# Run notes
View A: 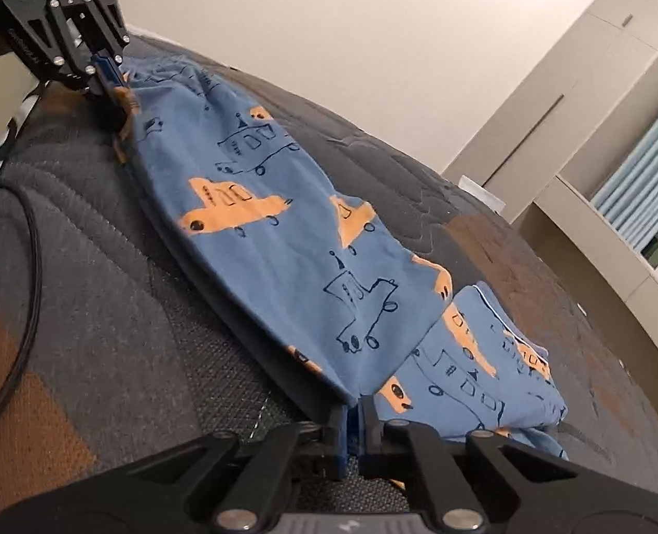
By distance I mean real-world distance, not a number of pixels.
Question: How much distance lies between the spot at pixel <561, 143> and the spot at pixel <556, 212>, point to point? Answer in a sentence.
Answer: In the real scene, the spot at pixel <561, 143> and the spot at pixel <556, 212> are separated by 0.37 metres, point to point.

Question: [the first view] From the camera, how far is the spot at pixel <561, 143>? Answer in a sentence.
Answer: The camera is separated from the spot at pixel <561, 143> by 1.63 metres.

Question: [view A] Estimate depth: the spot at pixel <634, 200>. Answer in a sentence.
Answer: The distance between the lens and the spot at pixel <634, 200> is 1.65 metres.

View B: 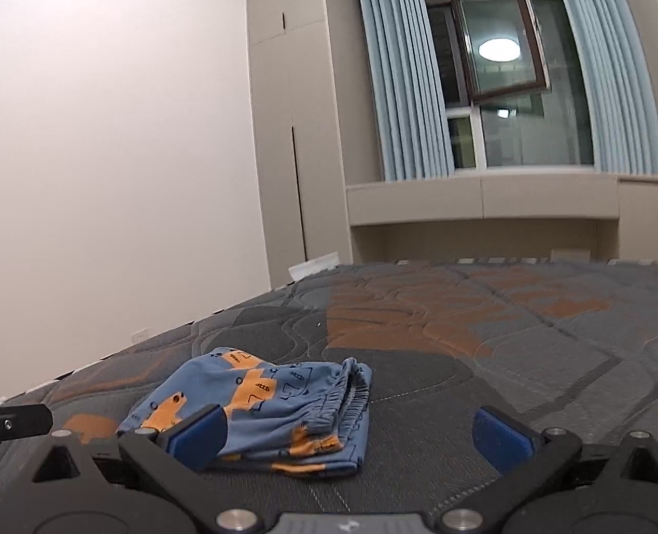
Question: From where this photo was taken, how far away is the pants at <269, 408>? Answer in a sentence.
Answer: In camera coordinates, the pants at <269, 408> have a depth of 0.34 metres.

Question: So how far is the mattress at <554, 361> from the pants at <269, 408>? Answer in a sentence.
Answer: Between the mattress at <554, 361> and the pants at <269, 408>, the distance is 0.36 metres.

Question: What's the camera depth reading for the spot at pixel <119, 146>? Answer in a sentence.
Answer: The photo places the spot at pixel <119, 146> at a depth of 1.44 metres.

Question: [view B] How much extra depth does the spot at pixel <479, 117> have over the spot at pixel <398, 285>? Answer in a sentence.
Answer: With the spot at pixel <398, 285> set to zero depth, the spot at pixel <479, 117> sits at 1.20 metres.

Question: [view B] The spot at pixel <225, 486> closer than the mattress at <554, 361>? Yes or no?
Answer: yes

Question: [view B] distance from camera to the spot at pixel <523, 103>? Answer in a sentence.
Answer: Looking through the camera, the spot at pixel <523, 103> is about 2.21 metres away.

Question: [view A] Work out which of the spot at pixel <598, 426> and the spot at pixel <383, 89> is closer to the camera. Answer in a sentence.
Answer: Weighing the spot at pixel <598, 426> against the spot at pixel <383, 89> for camera distance, the nearer is the spot at pixel <598, 426>.

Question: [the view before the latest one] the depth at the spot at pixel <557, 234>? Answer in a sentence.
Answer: The spot at pixel <557, 234> has a depth from the camera of 1.91 metres.

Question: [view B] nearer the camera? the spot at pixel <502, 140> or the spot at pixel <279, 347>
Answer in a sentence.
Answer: The nearer to the camera, of the spot at pixel <502, 140> and the spot at pixel <279, 347>, is the spot at pixel <279, 347>.

